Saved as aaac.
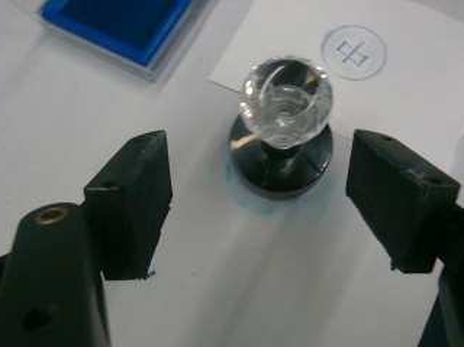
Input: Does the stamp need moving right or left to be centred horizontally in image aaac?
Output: left
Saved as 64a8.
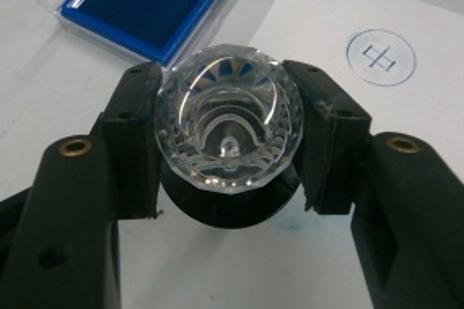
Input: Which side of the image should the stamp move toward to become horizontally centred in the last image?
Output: left
